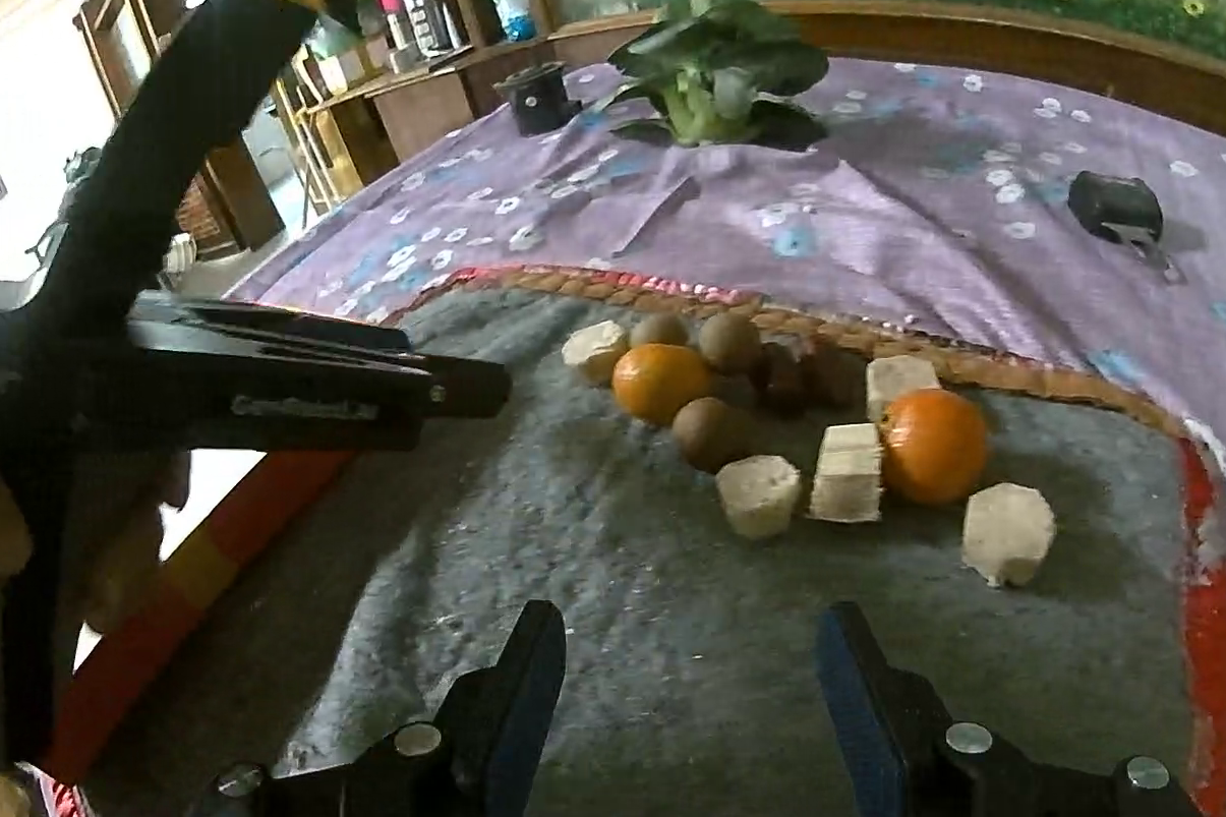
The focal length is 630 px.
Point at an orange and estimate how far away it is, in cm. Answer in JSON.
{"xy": [932, 431], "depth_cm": 16.8}
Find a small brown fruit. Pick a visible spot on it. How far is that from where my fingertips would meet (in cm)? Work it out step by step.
Where the fingertips would meet: at (687, 632), depth ~ 12.9 cm
Small brown fruit: at (712, 431), depth ~ 19.8 cm
Forward = object depth - fingertip depth = 19.8 - 12.9 = 6.9 cm
Right of the fingertips ~ 0.9 cm
Down from the fingertips ~ -4.5 cm
Distance = sqrt(forward**2 + right**2 + down**2) = sqrt(6.9**2 + 0.9**2 + (-4.5)**2) = 8.3 cm
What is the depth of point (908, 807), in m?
0.07
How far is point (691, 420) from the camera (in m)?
0.20
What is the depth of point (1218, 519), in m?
0.15
